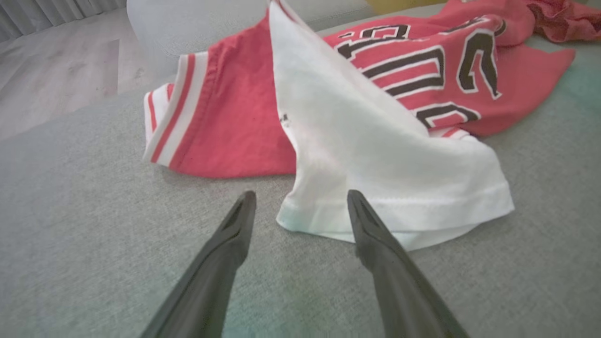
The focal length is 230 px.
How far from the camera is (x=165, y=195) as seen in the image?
14.0 cm

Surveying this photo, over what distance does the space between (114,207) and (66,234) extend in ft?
0.095

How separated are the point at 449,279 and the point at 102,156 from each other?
23.7cm

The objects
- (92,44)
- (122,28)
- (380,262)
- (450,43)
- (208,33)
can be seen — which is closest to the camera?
(380,262)

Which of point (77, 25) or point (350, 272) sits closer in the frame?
point (350, 272)

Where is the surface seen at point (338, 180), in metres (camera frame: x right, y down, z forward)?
(0.019, 0.001, 0.118)

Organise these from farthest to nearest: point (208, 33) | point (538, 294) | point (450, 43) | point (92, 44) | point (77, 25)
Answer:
point (77, 25)
point (92, 44)
point (208, 33)
point (450, 43)
point (538, 294)

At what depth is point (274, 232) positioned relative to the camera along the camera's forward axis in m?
0.120

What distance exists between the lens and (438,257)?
0.111 metres

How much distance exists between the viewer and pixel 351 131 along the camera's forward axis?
0.358ft

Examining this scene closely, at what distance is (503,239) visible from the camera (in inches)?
4.48

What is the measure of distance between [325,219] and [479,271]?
0.077 m

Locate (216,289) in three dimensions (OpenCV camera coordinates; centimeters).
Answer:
(-2.4, 3.2, 6.5)

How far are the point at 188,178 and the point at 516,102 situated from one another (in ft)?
0.798

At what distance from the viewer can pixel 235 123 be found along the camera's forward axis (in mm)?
138

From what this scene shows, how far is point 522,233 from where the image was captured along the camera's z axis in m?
0.115

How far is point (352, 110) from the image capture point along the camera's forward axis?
105mm

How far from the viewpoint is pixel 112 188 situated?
0.147 metres

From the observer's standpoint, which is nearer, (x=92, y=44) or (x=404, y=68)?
(x=404, y=68)

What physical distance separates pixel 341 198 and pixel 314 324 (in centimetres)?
5.8

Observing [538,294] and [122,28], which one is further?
[122,28]

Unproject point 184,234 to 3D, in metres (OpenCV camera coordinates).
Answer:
(-0.062, 0.030, 0.122)
